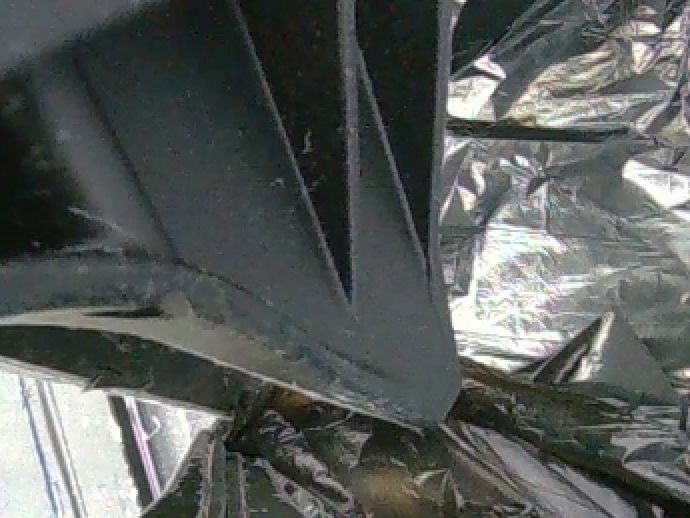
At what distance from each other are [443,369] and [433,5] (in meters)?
0.052

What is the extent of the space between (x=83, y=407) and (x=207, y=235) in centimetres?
38.1

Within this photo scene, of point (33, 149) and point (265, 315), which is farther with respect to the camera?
point (265, 315)

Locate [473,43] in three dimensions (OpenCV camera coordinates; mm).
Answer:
(50, -87, 341)

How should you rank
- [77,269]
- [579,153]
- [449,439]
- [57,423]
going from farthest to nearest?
[57,423] → [579,153] → [449,439] → [77,269]

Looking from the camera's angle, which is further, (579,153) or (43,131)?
(579,153)

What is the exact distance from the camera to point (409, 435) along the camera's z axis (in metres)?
0.131

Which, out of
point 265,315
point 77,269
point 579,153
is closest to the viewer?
point 77,269

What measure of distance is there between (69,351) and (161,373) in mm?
16

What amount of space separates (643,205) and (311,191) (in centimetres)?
25.5

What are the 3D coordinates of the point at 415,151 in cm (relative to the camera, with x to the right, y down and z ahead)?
(0.9, -1.5, 11.4)

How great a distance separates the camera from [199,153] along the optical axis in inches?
3.10

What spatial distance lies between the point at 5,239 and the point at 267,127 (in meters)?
0.038

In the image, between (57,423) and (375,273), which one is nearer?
(375,273)

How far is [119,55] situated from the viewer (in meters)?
0.070

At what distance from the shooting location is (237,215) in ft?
0.271

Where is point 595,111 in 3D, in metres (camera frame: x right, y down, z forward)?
(0.097, -0.057, 0.333)

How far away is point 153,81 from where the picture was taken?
7.4cm

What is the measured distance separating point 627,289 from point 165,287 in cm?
28.6

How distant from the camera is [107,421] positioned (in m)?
0.417

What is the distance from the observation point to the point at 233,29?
0.284ft

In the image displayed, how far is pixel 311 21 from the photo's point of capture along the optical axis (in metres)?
0.087

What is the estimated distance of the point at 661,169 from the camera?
0.321m
